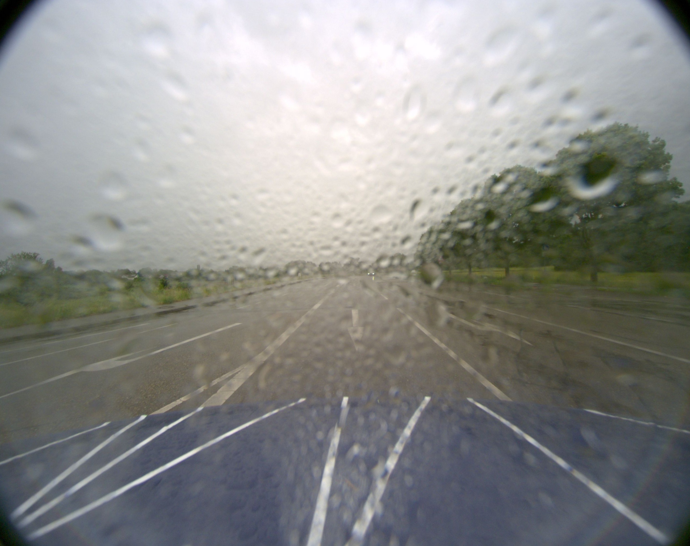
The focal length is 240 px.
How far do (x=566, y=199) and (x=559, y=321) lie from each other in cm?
1418

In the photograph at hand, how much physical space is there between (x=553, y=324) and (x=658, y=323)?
2.80m

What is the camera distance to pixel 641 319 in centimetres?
719

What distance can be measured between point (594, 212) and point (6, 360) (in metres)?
28.8

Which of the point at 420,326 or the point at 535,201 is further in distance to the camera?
the point at 535,201

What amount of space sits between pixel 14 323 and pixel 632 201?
30489 millimetres

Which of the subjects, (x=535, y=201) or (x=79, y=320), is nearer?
(x=79, y=320)

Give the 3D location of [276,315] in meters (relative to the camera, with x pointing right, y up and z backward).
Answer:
(-2.79, -1.59, -9.72)

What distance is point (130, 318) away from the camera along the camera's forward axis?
39.9 ft

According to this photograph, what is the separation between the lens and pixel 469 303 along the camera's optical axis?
1061cm

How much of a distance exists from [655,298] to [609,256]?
4841cm

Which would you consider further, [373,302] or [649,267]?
[649,267]

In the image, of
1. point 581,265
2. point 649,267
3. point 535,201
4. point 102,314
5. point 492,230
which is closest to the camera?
point 102,314

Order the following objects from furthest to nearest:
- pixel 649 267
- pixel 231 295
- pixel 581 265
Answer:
pixel 581 265
pixel 649 267
pixel 231 295

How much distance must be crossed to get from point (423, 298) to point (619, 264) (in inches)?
2096

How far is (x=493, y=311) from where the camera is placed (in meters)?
8.92

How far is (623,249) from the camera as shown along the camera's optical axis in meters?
42.9

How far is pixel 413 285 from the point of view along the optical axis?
22884 mm

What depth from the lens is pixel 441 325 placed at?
22.7 ft

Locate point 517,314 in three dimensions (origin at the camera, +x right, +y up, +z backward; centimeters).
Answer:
(573, -129, -813)

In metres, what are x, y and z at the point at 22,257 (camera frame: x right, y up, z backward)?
(-39.21, 2.18, -29.30)

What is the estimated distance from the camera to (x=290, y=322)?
8124 mm

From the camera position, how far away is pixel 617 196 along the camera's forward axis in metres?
14.7
